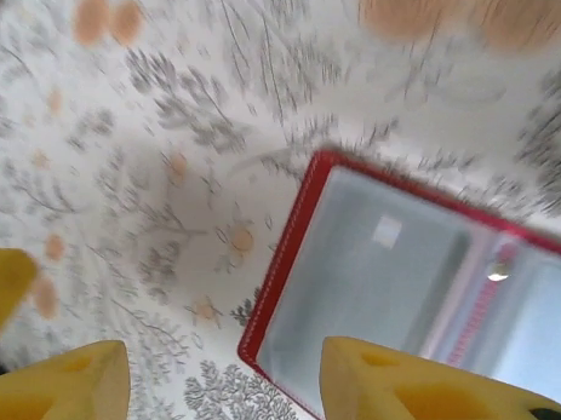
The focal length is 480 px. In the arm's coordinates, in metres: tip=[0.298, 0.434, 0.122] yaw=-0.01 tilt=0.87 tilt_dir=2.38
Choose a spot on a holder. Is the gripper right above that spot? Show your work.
Holder: pixel (398, 289)
Where the gripper would land: (413, 296)
Gap right in the picture: about -0.006 m
Gap up in the picture: about 0.002 m
Picture right, in the arm's axes = (cos(yaw), sin(yaw)) = (cos(-0.01), sin(-0.01)) = (1.000, -0.010)
Picture up, in the arm's axes = (-sin(yaw), cos(yaw)) = (0.010, 1.000)
Move = gap right * picture right + gap up * picture up = -0.006 * (1.000, -0.010) + 0.002 * (0.010, 1.000) = (-0.006, 0.002) m
New position = tip + move = (0.298, 0.434) + (-0.006, 0.002) = (0.292, 0.436) m
Distance to move = sqrt((-0.006)^2 + 0.002^2) = 0.006 m
Lined up (within 0.02 m)? 0.006 < 0.02, so yes
